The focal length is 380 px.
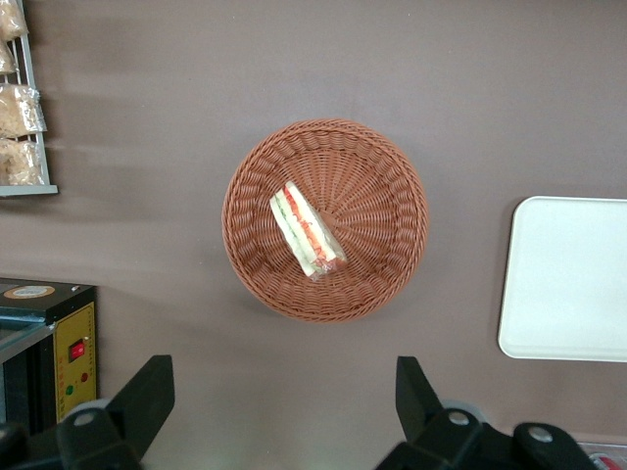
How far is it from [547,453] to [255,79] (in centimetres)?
57.9

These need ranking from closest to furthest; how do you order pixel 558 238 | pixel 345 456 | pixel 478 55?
pixel 478 55 < pixel 558 238 < pixel 345 456

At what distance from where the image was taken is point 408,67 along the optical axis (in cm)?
56.1

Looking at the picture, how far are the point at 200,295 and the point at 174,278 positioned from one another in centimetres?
4.9

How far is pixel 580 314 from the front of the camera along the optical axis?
24.21 inches

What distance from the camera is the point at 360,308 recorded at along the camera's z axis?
22.52 inches

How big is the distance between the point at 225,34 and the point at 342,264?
0.379 meters

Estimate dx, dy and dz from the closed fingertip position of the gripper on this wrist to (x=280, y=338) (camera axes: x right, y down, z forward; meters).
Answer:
(-0.047, 0.112, 0.471)

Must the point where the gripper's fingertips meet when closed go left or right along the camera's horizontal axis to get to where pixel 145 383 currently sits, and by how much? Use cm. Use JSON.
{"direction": "left", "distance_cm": 4.4}

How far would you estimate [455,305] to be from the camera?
24.38 inches

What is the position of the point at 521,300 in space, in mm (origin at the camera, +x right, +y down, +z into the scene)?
(333, 97, 613)

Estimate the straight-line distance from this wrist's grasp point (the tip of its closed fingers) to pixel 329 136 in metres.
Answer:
0.424

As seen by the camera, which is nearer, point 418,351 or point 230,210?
point 230,210

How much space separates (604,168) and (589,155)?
0.108 ft

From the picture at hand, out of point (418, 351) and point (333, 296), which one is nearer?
point (333, 296)

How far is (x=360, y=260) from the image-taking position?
0.596 metres

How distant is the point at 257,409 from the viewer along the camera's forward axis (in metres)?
0.656

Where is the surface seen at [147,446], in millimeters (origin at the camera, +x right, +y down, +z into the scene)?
(-56, 69, 126)

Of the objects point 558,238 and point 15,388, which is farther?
point 558,238

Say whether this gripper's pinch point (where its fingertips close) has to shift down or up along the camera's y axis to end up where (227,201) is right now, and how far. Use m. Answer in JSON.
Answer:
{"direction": "up", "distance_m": 0.108}

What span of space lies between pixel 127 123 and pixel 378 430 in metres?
0.652

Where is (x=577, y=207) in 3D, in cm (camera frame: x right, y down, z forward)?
(40.6, -5.1, 58.6)

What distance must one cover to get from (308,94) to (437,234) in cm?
29.4

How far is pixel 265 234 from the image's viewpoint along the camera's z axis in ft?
1.943

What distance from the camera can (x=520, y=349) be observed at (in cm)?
62.6

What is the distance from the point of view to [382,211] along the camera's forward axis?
580mm

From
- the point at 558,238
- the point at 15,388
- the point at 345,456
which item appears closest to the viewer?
the point at 15,388
